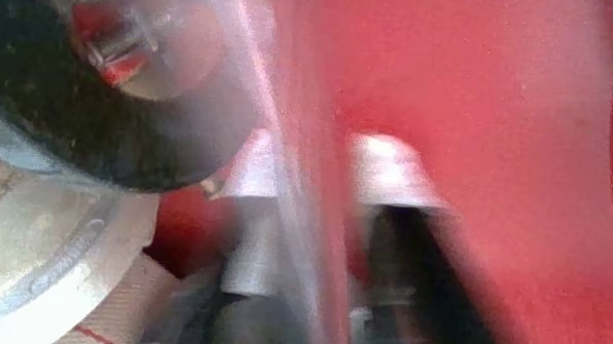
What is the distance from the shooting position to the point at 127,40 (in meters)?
0.205

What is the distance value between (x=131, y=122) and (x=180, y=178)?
1.8 centimetres

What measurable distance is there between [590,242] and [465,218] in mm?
48

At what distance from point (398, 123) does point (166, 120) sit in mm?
130

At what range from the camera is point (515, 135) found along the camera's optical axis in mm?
236

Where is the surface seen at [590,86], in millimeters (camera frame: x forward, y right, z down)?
(215, 89, -27)

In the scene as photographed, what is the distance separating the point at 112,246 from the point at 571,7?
0.151 meters

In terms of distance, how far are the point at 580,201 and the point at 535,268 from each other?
43 mm

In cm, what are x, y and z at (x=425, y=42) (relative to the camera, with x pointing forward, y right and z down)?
(21.6, 3.8, -4.1)

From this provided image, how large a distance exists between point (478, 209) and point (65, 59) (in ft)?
0.643

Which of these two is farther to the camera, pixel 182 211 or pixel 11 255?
pixel 182 211

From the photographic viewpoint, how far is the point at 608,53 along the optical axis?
205 mm

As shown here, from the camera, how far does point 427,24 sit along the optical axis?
211mm

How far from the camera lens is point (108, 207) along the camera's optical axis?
7.94 inches

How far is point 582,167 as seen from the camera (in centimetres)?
24.0

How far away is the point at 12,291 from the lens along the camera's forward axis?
194mm

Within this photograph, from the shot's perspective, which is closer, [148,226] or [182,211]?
[148,226]

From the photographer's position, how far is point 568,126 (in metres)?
0.229

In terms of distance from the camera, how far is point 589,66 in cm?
21.1

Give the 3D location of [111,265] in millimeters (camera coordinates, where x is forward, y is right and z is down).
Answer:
(202, -59, 29)
